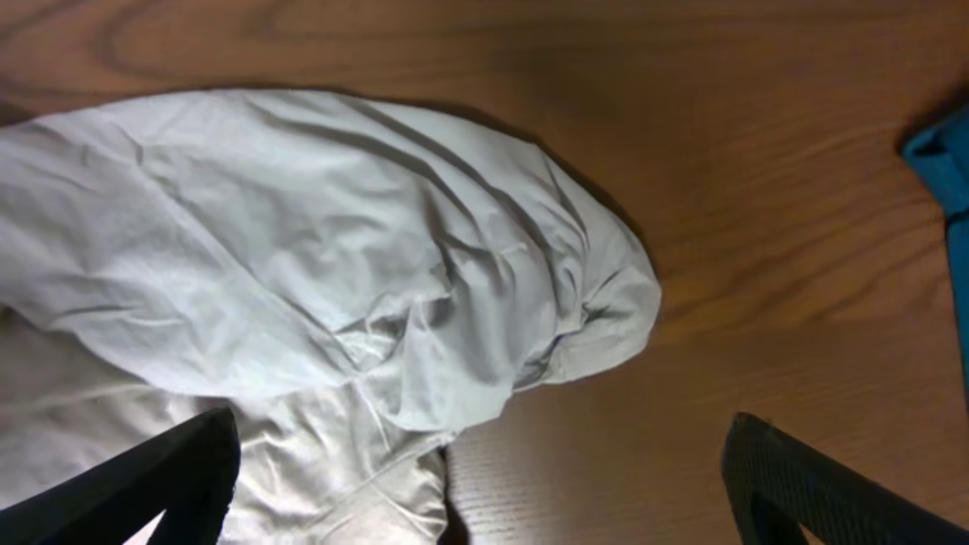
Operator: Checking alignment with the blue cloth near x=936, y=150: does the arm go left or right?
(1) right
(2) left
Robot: 1
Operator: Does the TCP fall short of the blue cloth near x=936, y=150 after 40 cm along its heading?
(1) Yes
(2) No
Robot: 2
